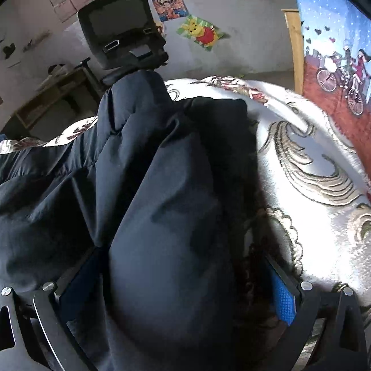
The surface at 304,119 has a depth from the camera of 16.2 centimetres.
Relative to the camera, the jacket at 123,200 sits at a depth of 8.8 centimetres.
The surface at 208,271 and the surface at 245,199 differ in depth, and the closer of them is the surface at 208,271.
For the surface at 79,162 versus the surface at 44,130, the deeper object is the surface at 44,130.
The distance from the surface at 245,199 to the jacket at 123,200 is 7.1 centimetres.
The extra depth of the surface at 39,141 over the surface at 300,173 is 52.5 centimetres.
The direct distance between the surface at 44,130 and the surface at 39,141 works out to 79.6 centimetres.
